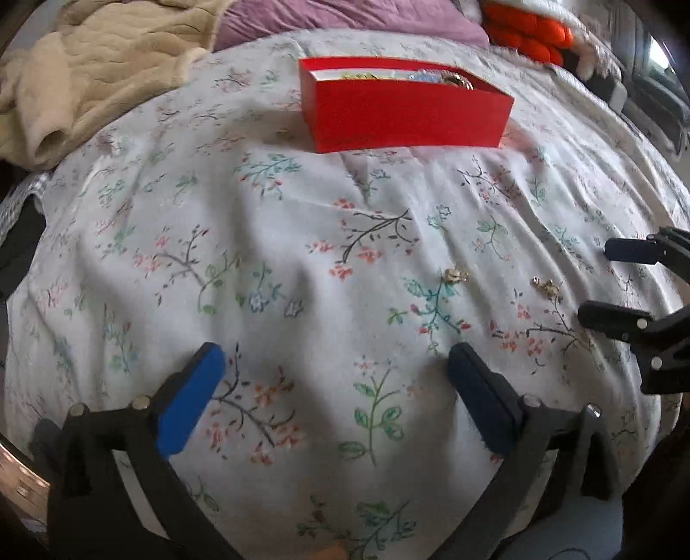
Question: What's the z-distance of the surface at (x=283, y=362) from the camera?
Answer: Roughly 10.1 centimetres.

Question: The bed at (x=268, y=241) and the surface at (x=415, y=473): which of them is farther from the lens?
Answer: I think the bed at (x=268, y=241).

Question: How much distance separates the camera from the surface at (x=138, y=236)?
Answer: Somewhere near 14.9 centimetres.

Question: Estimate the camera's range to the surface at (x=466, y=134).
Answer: The depth is 18.6 centimetres.

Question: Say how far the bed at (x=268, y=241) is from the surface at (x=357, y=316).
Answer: My estimate is 6.0 centimetres.

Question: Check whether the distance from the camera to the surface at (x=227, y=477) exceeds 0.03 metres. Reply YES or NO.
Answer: YES

